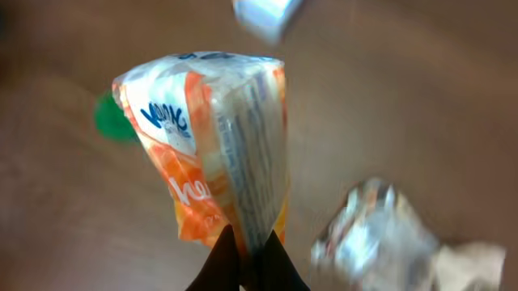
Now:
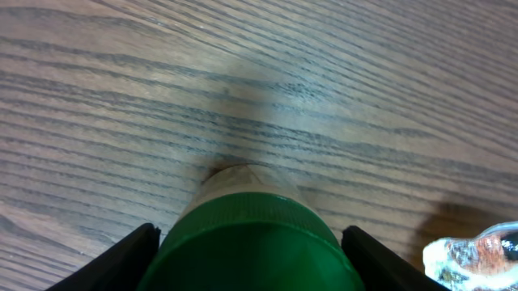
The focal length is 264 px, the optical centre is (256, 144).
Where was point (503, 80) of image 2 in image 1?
[389, 135]
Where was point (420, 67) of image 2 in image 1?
[356, 125]
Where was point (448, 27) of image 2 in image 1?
[368, 113]
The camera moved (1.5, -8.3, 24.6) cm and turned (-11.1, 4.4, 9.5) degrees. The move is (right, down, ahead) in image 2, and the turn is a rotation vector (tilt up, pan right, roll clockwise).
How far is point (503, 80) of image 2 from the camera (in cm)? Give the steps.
Match in image 1: (389, 135)
Lens distortion: small
Without the rotation = (389, 135) rotated by (11.1, -4.4, -9.5) degrees = (361, 64)
Disparity in x = 361 - 503 = -142 px
Pixels from centre = 361 - 256 = 105 px
Depth = (focal length * move right - pixels from centre * move ahead) / disparity = (264 * 1.5 - 105 * 24.6) / (-142) = (396 - 2583) / (-142) = -2187 / (-142) = 15.4 cm
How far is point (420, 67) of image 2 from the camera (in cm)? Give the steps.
Match in image 1: (356, 125)
Lens distortion: small
Without the rotation = (356, 125) rotated by (11.1, -4.4, -9.5) degrees = (328, 58)
Disparity in x = 328 - 420 = -92 px
Pixels from centre = 328 - 256 = 72 px
Depth = (focal length * move right - pixels from centre * move ahead) / disparity = (264 * 1.5 - 72 * 24.6) / (-92) = (396 - 1771.2) / (-92) = -1375.2 / (-92) = 14.9 cm
